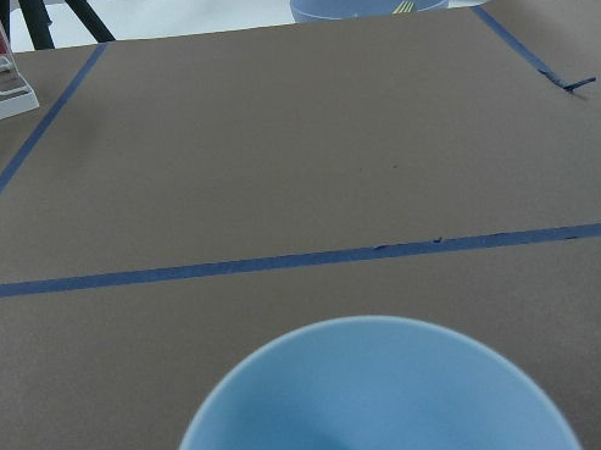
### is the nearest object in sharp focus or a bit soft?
a bit soft

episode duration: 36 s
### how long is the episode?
36 s

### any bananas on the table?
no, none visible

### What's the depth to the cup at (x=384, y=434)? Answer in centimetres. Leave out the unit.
15.1

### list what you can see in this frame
A light blue rounded object up close, a brown surface with blue tape lines, part of a white rack-like item, dark legs and a bluish container at the top edge.

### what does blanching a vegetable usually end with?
a plunge into ice water

